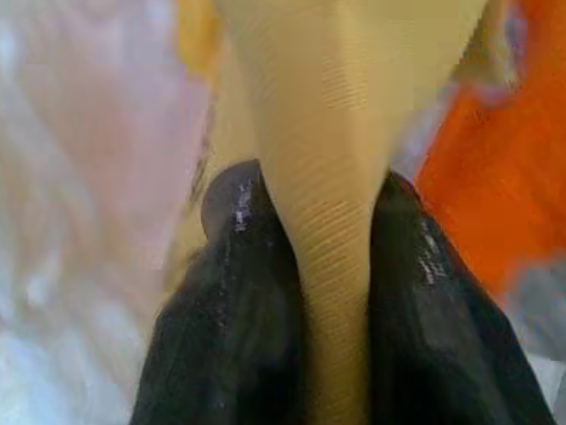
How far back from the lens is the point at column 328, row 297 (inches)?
Maybe 2.6in.

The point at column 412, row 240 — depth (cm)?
6.5cm.

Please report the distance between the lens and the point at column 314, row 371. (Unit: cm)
6.6cm.

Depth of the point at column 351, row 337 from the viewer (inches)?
It's about 2.6in away.

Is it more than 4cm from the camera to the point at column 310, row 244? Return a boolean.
true

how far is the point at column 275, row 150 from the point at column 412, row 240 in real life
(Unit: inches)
approx 0.8in

